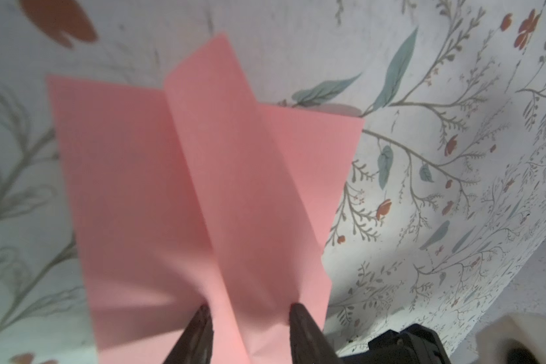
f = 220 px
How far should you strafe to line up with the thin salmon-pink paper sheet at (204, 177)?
14 millimeters to the left.
